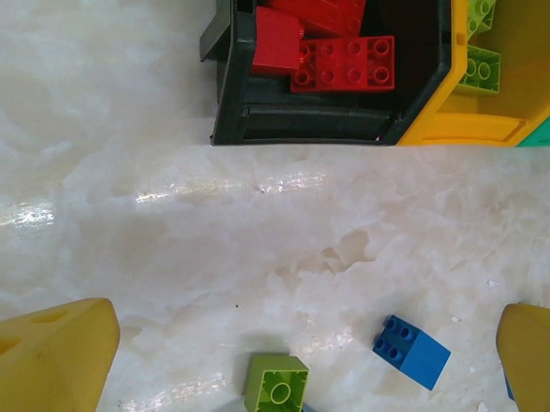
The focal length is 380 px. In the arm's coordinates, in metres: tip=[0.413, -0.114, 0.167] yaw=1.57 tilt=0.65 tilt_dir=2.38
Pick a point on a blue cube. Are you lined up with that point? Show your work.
Blue cube: at (402, 344)
Spot straight below the gripper: (189, 239)
Offset right in the picture ≈ 0.144 m
Offset up in the picture ≈ -0.082 m
Picture right, in the arm's axes = (cos(yaw), sin(yaw)) = (cos(1.57), sin(1.57)) = (0.001, 1.000)
Picture up, in the arm's axes = (-sin(yaw), cos(yaw)) = (-1.000, 0.001)
Move = offset right · picture right + offset up · picture up = 0.144 · (0.001, 1.000) + (-0.082) · (-1.000, 0.001) = (0.082, 0.144) m
Goal = tip + move = (0.413, -0.114) + (0.082, 0.144) = (0.495, 0.030) m
Distance to move = √(0.082² + 0.144²) = 0.166 m
Lined up (within 0.02 m)? 0.166 ≥ 0.02, so no
